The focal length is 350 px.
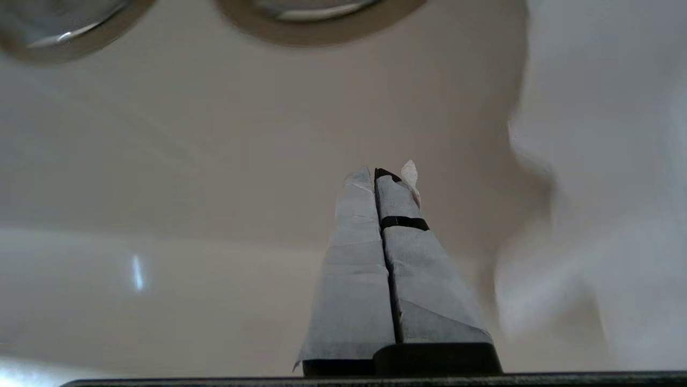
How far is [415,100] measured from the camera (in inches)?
13.22

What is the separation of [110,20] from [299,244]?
410mm

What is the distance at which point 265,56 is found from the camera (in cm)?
39.0

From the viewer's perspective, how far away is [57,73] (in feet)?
1.490

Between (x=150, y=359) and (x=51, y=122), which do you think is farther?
(x=51, y=122)

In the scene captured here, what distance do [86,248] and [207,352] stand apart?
0.188m

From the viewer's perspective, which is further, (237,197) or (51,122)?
(51,122)

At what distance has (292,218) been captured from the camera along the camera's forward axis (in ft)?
1.077

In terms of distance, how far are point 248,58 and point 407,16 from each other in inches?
7.15

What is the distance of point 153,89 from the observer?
16.22 inches

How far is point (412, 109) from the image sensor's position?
0.334m

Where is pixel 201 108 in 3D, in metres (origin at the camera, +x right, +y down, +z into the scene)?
(-0.162, -0.097, 0.388)

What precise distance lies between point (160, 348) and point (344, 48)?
0.345m

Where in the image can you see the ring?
[316,37]

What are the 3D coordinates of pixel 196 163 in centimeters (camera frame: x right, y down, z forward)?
(-16.0, -3.4, 36.8)

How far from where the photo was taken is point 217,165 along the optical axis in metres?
0.362

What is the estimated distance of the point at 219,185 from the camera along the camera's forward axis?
0.354 meters
